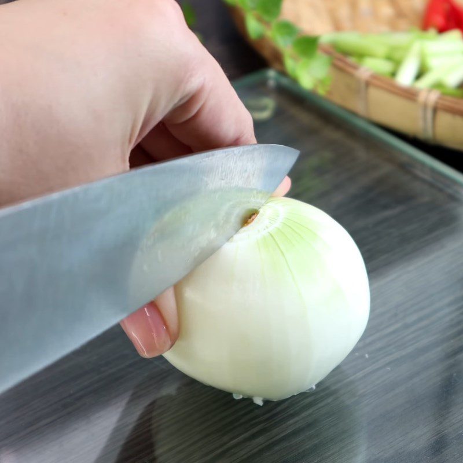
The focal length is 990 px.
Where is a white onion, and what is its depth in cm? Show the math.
Location: (272, 305)
Opposite edges: (196, 378), (347, 232)
Size in the image = sqrt((347 - 196)**2 + (378 - 232)**2) = 210 px
Real size ~ 7.2 cm
Depth = focal length * real size / size in the image = 990 * 7.2 / 210 = 33.9 cm
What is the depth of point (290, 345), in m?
0.34
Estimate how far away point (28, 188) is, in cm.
29.0
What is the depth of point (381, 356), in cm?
38.2
